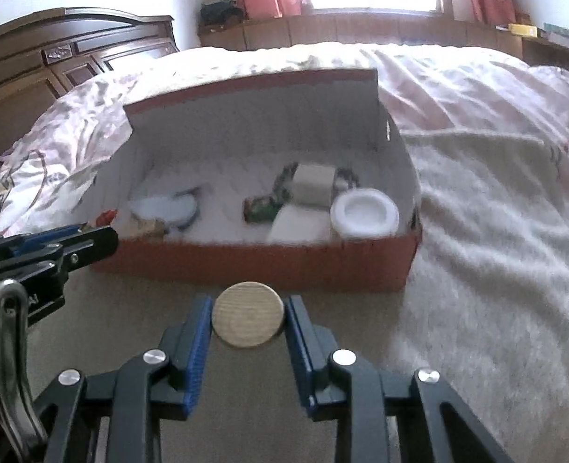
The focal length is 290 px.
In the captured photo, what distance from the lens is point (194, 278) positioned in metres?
0.193

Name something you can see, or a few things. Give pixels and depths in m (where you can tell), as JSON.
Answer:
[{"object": "white-lidded tub", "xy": [365, 212], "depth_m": 0.162}, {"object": "dark wooden headboard", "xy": [24, 64], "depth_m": 0.627}, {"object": "white fleece blanket", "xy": [491, 260]}, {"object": "small can", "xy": [262, 209], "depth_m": 0.225}, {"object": "round wooden disc", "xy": [248, 314], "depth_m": 0.113}, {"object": "open red cardboard box", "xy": [257, 260], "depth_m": 0.164}]

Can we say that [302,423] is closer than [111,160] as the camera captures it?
Yes

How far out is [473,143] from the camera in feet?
0.847

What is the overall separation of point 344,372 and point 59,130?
27.88 inches

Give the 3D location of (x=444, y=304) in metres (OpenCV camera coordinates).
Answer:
(0.105, 0.046, 0.162)

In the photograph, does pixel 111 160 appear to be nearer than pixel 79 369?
No

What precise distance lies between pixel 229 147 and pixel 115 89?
618mm

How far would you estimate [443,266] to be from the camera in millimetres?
180

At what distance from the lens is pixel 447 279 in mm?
173

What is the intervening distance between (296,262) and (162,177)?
0.220 metres

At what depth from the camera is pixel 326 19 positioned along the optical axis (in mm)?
1768

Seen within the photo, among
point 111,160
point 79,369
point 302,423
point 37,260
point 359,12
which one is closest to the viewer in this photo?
point 37,260

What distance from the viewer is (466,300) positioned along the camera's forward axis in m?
0.159

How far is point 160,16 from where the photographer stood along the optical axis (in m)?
1.397

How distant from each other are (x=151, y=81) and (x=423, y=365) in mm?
924

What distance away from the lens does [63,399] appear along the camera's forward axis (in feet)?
0.159

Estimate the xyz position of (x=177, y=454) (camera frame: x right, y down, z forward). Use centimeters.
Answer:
(-5.5, 12.7, 11.8)
